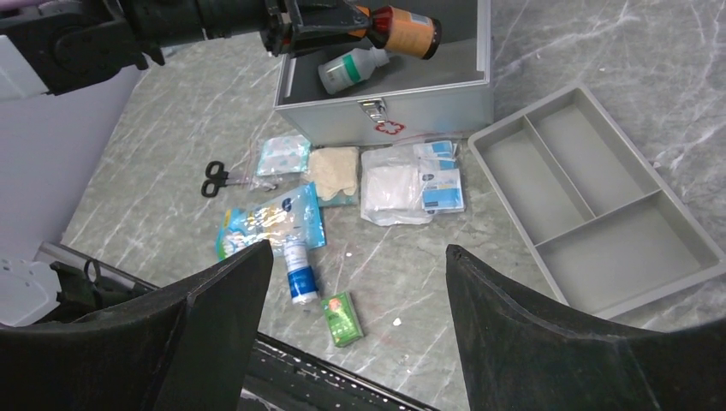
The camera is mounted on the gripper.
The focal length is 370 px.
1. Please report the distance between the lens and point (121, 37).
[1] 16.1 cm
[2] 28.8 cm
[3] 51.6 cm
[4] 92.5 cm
2
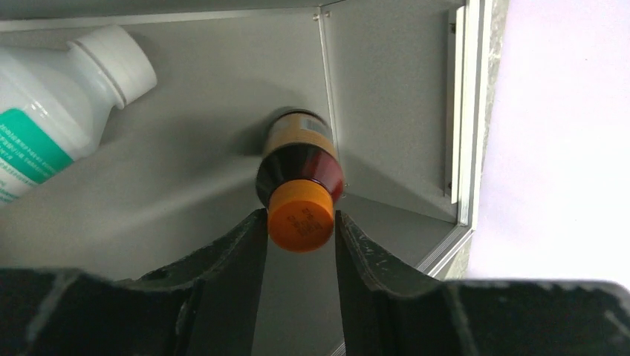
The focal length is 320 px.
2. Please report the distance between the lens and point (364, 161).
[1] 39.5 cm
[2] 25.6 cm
2
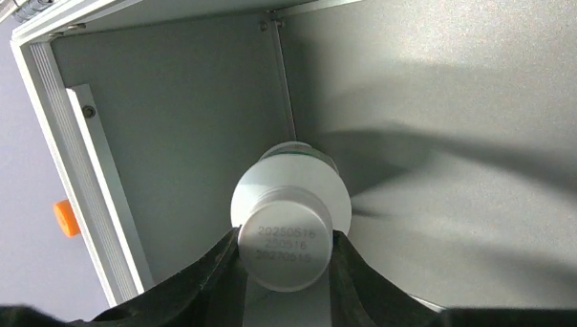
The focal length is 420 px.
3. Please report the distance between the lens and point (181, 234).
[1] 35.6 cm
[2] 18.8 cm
2
